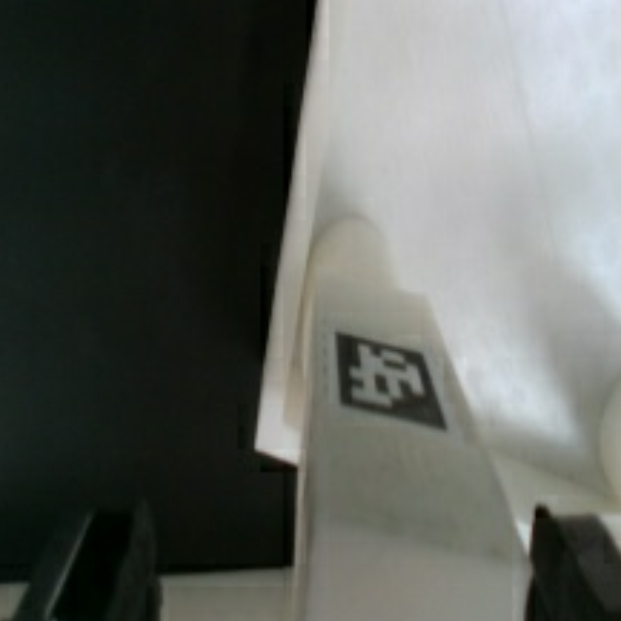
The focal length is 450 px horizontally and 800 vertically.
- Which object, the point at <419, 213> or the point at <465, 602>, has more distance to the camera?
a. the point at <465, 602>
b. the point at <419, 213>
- b. the point at <419, 213>
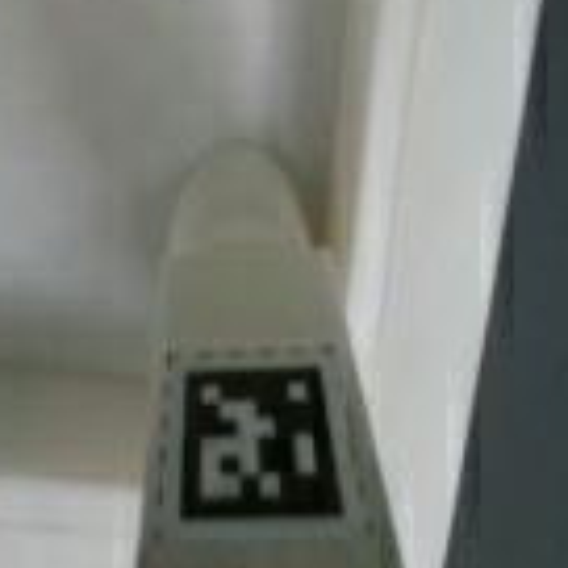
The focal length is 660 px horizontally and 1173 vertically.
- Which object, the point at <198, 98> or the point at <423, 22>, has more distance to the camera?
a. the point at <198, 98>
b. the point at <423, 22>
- a. the point at <198, 98>
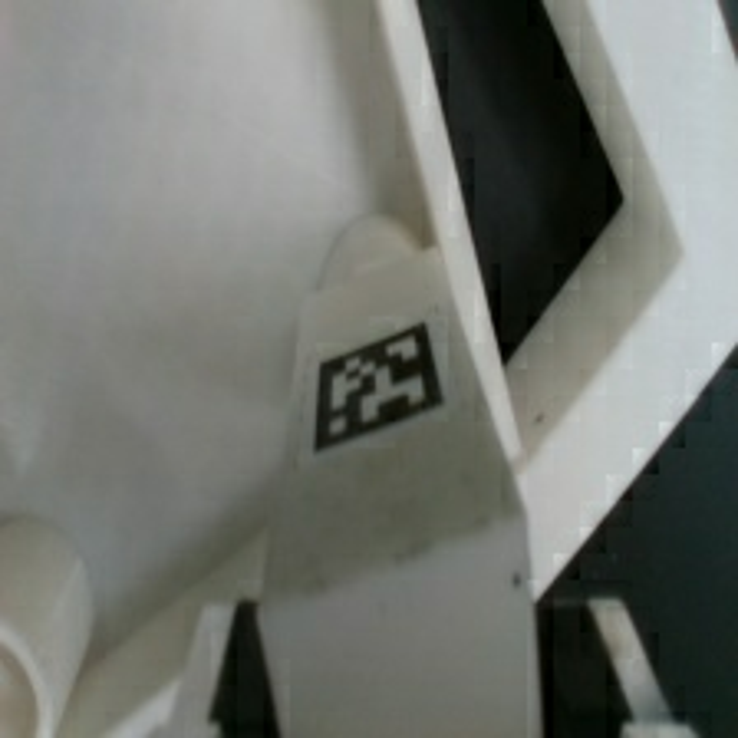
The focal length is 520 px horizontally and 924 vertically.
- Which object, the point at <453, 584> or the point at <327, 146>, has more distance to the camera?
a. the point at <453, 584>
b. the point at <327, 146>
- b. the point at <327, 146>
